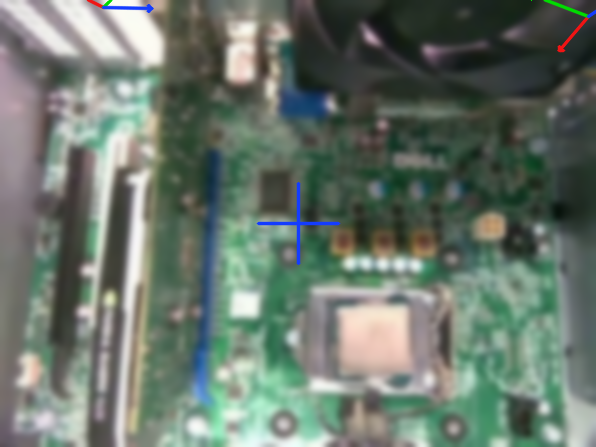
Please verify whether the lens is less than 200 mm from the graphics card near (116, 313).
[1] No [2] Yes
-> 2
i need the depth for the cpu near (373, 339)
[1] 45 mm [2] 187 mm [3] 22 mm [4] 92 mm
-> 2
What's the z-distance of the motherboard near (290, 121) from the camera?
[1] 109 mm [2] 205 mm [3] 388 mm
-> 2
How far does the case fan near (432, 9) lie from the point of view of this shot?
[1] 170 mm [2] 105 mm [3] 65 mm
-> 2
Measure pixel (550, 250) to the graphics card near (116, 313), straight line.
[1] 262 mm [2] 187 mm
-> 2
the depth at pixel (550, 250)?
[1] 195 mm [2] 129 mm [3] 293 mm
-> 1
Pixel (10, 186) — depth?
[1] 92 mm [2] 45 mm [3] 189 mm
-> 3
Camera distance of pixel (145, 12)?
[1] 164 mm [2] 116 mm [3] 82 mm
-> 1
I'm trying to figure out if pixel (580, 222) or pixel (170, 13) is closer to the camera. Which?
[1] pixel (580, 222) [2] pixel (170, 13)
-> 2
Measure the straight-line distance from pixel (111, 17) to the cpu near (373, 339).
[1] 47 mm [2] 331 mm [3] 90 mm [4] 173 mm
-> 4
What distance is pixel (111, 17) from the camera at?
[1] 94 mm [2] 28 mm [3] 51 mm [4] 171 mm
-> 4
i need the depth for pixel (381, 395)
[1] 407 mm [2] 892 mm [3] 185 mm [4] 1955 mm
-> 3
